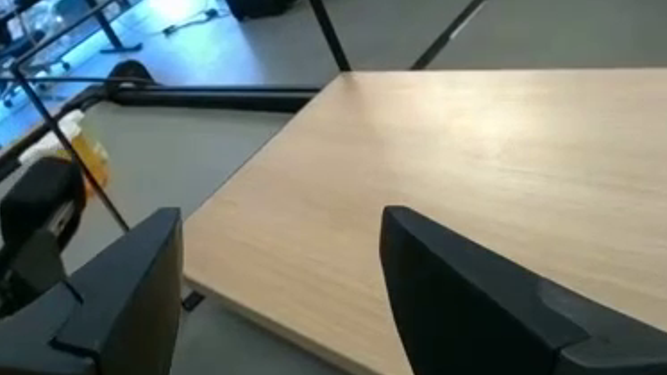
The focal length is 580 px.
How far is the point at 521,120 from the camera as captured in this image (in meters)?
0.272

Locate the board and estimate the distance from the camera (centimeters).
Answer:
[565, 179], 23.5 centimeters

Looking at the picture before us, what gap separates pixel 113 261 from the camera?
0.261 feet

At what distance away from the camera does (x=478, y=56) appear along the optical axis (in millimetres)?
2031

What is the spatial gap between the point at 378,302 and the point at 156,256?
0.479 feet

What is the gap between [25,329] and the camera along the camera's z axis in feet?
0.198

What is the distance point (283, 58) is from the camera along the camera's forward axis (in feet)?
7.976

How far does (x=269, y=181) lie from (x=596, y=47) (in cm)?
178.2

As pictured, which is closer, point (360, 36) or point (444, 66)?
point (444, 66)

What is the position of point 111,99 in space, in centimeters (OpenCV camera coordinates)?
(-28.4, -11.3, 70.9)

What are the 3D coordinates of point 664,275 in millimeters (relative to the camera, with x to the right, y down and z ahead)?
(97, 26, 192)

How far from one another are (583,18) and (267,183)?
1961 mm

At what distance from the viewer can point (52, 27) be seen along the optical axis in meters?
3.271

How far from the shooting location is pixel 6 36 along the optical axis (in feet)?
9.730

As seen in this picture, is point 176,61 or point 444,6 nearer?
point 444,6

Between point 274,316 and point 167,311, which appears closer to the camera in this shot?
point 167,311

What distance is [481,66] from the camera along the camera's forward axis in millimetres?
1966

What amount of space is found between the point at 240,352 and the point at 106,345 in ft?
0.755
